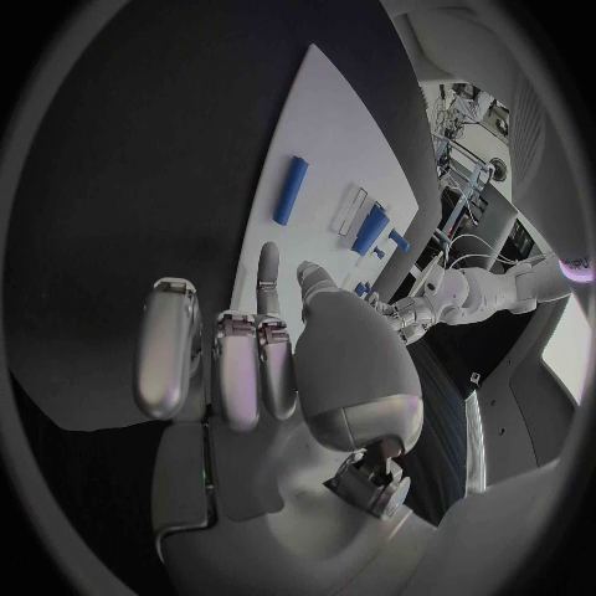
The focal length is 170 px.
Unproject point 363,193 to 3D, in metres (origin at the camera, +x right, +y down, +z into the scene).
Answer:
(0.085, -0.104, 0.181)

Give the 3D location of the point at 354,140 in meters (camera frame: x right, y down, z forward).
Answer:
(0.065, -0.135, 0.143)

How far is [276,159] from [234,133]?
39 millimetres

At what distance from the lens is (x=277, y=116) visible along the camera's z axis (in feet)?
0.330

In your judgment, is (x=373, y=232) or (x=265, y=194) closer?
(x=265, y=194)

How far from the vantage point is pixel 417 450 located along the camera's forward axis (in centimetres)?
86.1

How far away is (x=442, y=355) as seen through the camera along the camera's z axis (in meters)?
1.964

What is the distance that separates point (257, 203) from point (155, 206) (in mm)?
84

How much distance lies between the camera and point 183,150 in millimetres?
82

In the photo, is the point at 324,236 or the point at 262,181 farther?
the point at 324,236

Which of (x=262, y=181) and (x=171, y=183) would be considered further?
(x=262, y=181)

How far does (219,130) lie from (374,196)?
8.41 inches

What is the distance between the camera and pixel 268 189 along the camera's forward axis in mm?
134

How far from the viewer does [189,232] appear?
0.391 ft

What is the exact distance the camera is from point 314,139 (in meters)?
0.124

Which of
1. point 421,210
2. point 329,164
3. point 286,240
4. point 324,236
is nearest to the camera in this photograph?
point 329,164

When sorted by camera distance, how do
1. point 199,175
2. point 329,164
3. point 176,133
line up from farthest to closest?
point 329,164, point 199,175, point 176,133

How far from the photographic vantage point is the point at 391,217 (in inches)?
10.65

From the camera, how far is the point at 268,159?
0.384ft

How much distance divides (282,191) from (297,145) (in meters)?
0.036

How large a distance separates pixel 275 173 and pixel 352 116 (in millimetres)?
95

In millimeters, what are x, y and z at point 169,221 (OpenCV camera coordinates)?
(-97, -48, 104)

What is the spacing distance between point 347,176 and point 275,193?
91mm
